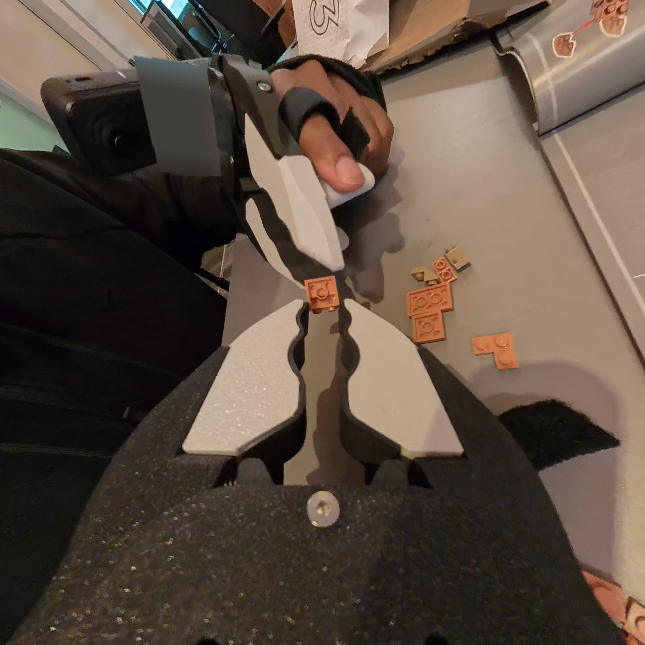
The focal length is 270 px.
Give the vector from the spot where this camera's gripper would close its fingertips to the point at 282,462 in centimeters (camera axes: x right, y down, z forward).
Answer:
(-1.1, 4.9, -6.9)

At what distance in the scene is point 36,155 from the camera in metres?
0.271

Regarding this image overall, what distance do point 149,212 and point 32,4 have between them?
3246mm

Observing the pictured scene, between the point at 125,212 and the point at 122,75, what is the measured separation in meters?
0.187

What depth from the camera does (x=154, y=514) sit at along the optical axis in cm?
5.2

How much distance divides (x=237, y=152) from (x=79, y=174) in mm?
235

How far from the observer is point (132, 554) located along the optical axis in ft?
0.143

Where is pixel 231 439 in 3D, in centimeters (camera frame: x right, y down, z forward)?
(-2.2, 2.8, 6.5)

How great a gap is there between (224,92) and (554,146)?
0.568ft

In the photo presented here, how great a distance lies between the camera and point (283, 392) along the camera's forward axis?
0.077 metres

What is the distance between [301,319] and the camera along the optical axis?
115 mm

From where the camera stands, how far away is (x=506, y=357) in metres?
0.118

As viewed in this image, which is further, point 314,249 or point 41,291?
point 41,291

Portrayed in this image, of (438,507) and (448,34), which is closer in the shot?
(438,507)

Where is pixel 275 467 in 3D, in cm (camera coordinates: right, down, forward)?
(-1.3, 3.9, 7.4)

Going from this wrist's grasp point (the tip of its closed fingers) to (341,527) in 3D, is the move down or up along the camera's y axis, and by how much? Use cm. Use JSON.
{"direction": "down", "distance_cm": 4.5}

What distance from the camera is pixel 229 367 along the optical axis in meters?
0.086

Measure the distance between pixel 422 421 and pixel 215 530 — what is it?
0.169 ft

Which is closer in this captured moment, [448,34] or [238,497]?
[238,497]

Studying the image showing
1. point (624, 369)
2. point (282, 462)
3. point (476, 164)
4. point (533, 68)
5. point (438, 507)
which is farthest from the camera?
point (476, 164)

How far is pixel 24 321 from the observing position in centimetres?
19.1

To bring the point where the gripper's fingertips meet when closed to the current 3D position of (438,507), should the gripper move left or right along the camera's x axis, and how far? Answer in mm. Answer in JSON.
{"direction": "right", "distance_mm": 22}

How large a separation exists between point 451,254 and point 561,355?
7.1cm

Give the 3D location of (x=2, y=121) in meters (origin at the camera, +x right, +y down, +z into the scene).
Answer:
(-1.897, -1.193, 1.606)

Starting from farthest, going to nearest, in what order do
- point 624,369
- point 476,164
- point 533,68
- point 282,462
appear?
point 476,164 > point 533,68 > point 624,369 > point 282,462

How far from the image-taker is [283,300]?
0.807 ft

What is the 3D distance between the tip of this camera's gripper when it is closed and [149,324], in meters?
0.193
